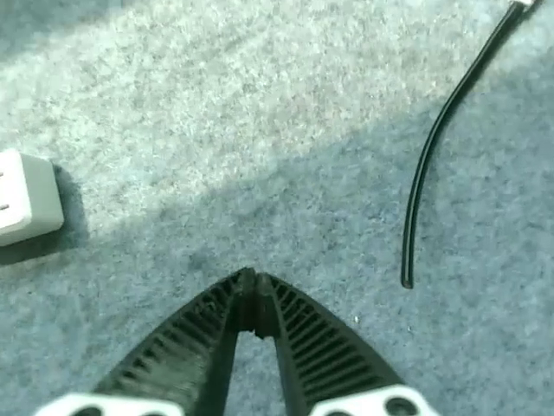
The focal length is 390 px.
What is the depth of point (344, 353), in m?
0.087
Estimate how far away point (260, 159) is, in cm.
15.5
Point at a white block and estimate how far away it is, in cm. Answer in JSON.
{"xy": [27, 204], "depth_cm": 13.7}
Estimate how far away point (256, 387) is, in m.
0.145
